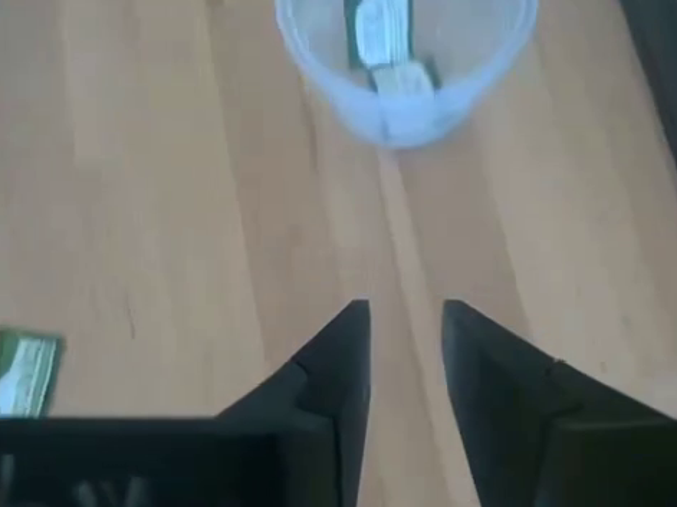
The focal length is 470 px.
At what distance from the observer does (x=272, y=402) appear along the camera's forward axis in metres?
0.062

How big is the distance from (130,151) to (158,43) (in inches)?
2.80

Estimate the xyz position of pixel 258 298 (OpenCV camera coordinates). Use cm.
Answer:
(-4.5, 2.5, 26.2)

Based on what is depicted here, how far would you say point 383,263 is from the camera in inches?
10.09

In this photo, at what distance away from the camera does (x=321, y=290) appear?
25.8 centimetres

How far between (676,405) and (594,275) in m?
0.076

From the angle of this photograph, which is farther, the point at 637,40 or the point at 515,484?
the point at 637,40

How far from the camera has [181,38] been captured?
291 mm

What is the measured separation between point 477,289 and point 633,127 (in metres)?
0.125

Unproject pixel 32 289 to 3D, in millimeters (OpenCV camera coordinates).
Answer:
(-180, 21, 279)

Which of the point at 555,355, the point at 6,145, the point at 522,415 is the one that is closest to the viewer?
the point at 522,415

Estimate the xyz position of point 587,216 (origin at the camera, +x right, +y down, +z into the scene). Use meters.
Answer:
(0.135, -0.020, 0.246)

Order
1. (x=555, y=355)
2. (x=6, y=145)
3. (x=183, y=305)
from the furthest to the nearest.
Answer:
(x=6, y=145) > (x=183, y=305) > (x=555, y=355)

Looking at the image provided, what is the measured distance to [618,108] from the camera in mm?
252

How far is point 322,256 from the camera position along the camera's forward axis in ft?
0.856

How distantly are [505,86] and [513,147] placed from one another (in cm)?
3.6

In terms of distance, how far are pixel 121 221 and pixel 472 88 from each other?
0.211m

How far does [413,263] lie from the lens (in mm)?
254

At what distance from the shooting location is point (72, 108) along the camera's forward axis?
293mm

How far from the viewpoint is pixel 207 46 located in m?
0.288

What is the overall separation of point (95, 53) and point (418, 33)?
20.2 centimetres

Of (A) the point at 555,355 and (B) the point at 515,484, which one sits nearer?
(B) the point at 515,484

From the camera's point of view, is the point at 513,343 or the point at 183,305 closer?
the point at 513,343
